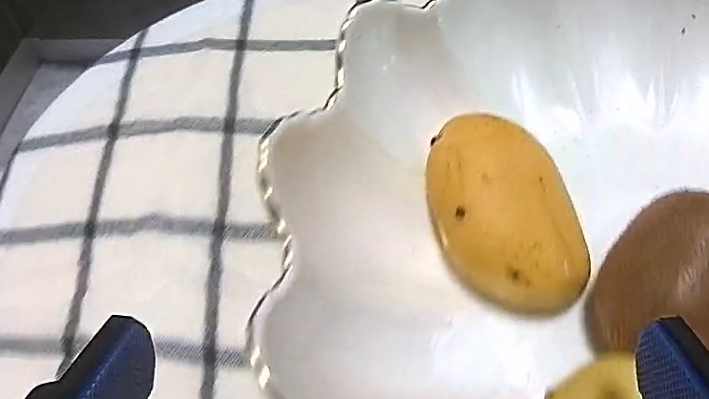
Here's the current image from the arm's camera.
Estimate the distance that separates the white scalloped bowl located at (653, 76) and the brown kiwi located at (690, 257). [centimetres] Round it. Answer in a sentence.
The straight-line distance between the white scalloped bowl located at (653, 76) and the brown kiwi located at (690, 257) is 12 centimetres.
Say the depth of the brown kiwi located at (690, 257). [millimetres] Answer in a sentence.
Relative to the camera, the brown kiwi located at (690, 257) sits at a depth of 162 millimetres.
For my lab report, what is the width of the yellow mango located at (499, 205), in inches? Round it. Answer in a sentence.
The true width of the yellow mango located at (499, 205) is 2 inches.
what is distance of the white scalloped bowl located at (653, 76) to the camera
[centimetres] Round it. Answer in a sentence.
From the viewpoint of this photo, the white scalloped bowl located at (653, 76) is 25 centimetres away.
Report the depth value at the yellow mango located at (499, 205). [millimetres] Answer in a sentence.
In this image, the depth of the yellow mango located at (499, 205) is roughly 191 millimetres.
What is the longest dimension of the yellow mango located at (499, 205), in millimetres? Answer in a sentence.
Measured along its longest side, the yellow mango located at (499, 205) is about 75 millimetres.
